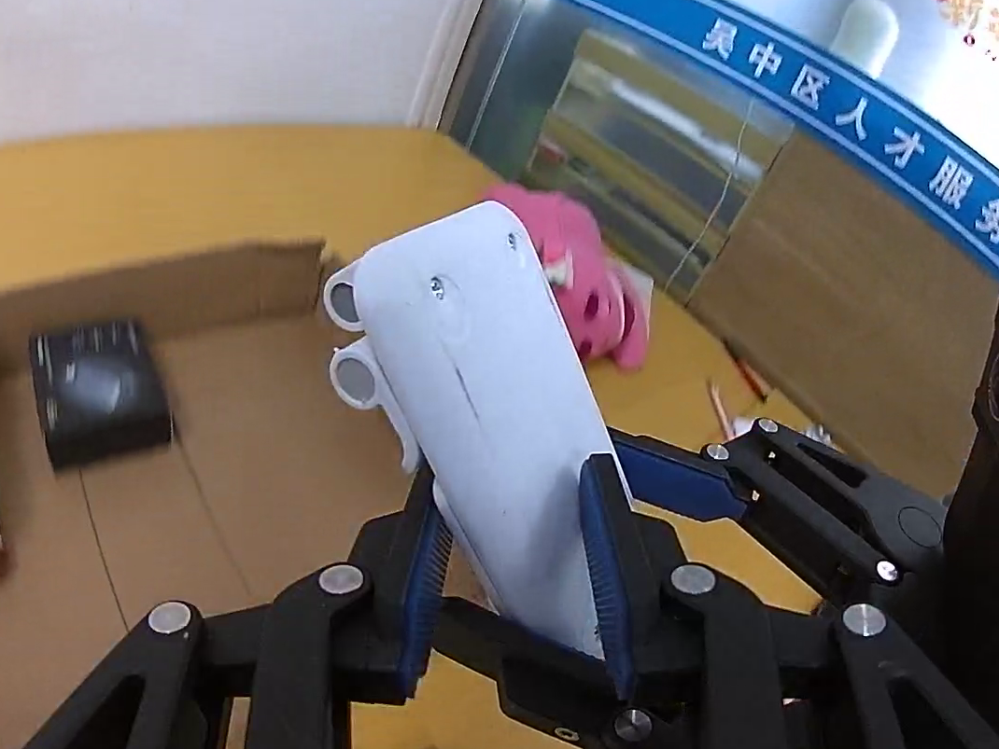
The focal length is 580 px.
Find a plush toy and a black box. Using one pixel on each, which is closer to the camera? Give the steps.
Plush toy: at (603, 308), depth: about 58.8 cm
Black box: at (100, 393), depth: about 31.9 cm
Compare the depths: 31.9 < 58.8
Closer: black box
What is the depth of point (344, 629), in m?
0.073
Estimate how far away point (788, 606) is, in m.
0.456
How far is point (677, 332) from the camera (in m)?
0.793
